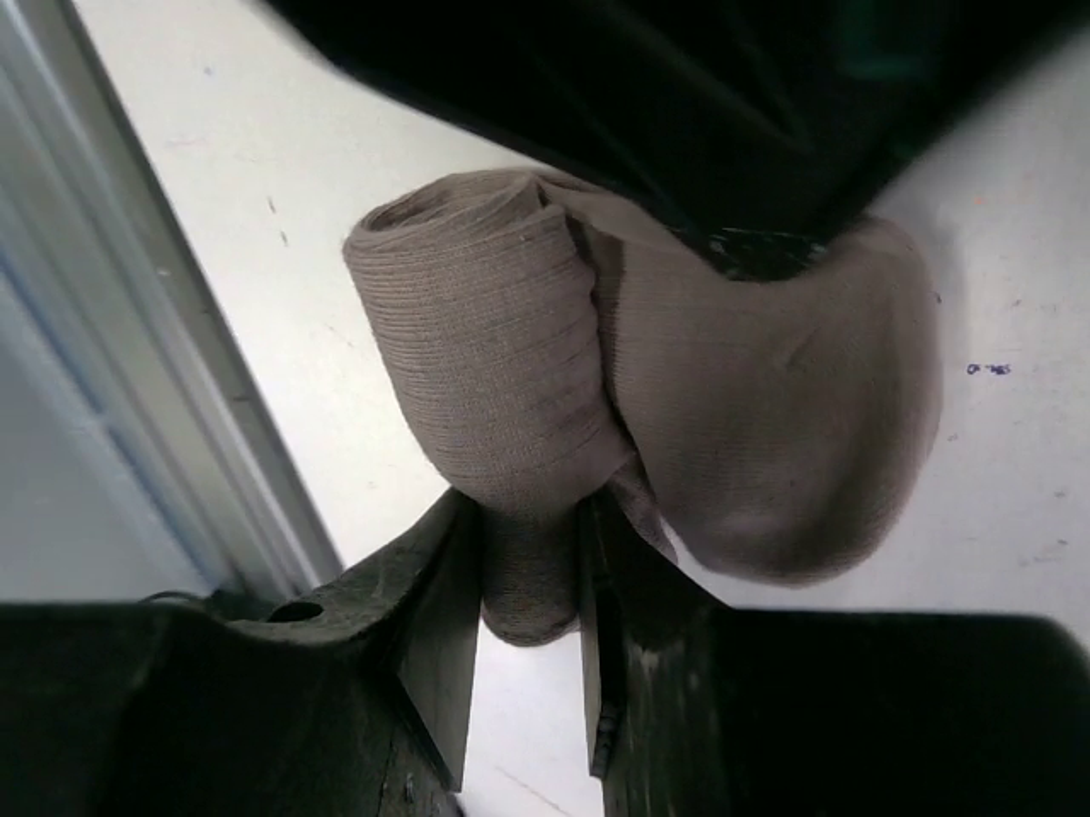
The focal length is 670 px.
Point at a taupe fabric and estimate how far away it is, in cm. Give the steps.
Location: (569, 356)
Endpoints: (411, 428), (933, 310)
Span in the image = sqrt((933 - 411)^2 + (428 - 310)^2) = 535 px
Actual span ≈ 8.7 cm
Depth = focal length * actual span / span in the image = 670 * 8.7 / 535 = 10.9 cm
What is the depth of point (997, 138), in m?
0.094
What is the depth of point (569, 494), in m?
0.126
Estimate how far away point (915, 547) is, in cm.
13.8
